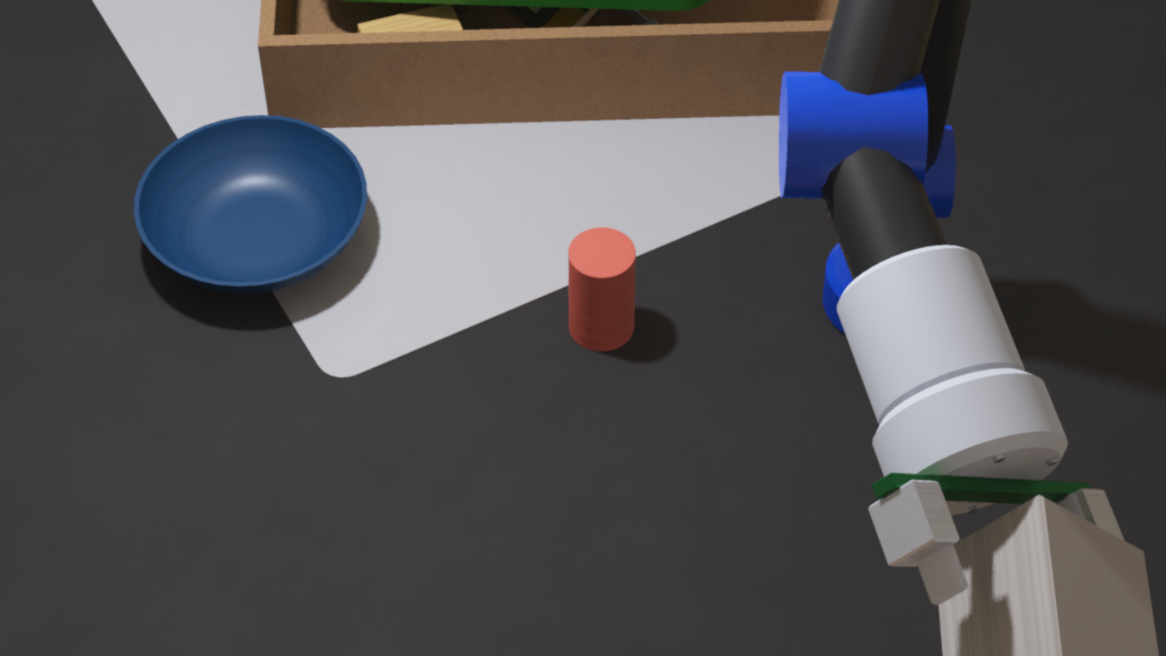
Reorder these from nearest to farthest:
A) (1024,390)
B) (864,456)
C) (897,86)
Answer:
(1024,390), (897,86), (864,456)

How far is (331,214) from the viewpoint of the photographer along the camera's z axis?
146.3 centimetres

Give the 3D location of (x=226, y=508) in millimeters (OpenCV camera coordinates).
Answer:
(-204, 103, 1332)

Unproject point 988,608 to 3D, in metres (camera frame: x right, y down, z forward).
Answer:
(0.154, 0.107, 0.881)

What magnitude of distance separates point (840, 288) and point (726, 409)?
0.101 m

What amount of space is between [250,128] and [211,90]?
0.261 ft

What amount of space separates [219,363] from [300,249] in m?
0.097

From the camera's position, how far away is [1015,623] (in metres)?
0.866

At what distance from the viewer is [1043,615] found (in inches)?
33.67

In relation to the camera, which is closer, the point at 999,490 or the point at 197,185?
the point at 999,490

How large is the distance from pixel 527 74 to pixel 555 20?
81 mm

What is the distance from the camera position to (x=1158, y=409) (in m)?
1.376

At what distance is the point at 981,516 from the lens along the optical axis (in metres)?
1.327

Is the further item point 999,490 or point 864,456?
point 864,456

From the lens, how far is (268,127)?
148.2cm

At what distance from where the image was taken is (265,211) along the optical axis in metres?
1.471

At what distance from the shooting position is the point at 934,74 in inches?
48.44
